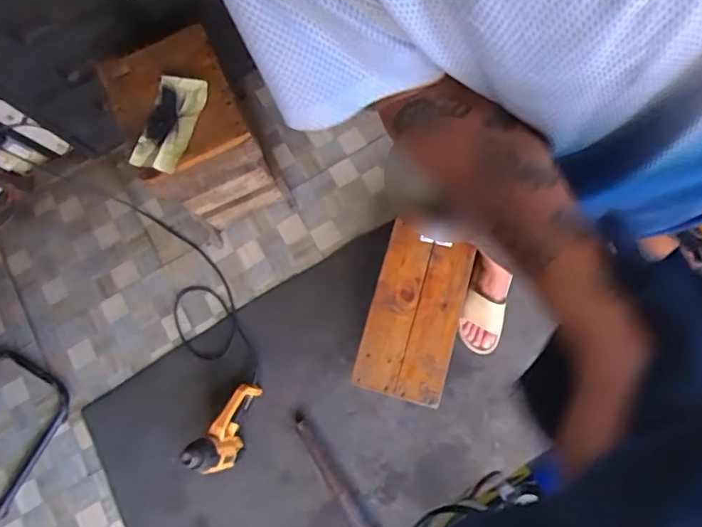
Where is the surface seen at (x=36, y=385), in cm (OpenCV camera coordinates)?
(-86.2, 33.3, 159.7)

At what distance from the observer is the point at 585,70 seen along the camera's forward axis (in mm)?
282

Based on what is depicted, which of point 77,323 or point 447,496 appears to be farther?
point 77,323

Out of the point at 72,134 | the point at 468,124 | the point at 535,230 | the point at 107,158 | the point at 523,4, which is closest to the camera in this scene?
the point at 523,4

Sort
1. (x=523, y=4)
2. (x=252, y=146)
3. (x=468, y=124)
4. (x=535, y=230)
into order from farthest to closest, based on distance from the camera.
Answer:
1. (x=252, y=146)
2. (x=468, y=124)
3. (x=535, y=230)
4. (x=523, y=4)

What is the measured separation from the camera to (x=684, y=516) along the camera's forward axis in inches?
8.76

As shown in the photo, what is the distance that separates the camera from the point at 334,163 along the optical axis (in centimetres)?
160.7

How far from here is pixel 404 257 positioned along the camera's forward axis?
129.1cm

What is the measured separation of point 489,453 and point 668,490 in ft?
4.085

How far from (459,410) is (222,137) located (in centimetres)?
87.6

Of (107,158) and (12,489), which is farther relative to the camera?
(107,158)

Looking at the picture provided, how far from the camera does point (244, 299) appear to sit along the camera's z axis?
158.1 cm

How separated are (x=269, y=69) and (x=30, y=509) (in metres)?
1.542

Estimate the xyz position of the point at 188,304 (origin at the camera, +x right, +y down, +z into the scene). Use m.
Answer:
(-0.440, 0.111, 1.562)

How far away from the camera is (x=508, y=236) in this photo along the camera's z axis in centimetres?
35.6

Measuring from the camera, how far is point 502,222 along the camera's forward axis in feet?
1.184

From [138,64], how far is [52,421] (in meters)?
0.959

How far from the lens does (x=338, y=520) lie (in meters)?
1.406

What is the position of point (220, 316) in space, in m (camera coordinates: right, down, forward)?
(-0.356, 0.143, 1.572)

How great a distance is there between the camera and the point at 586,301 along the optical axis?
0.312 meters

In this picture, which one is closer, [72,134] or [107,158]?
[72,134]

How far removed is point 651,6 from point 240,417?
135.3cm

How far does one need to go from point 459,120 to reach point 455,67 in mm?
55
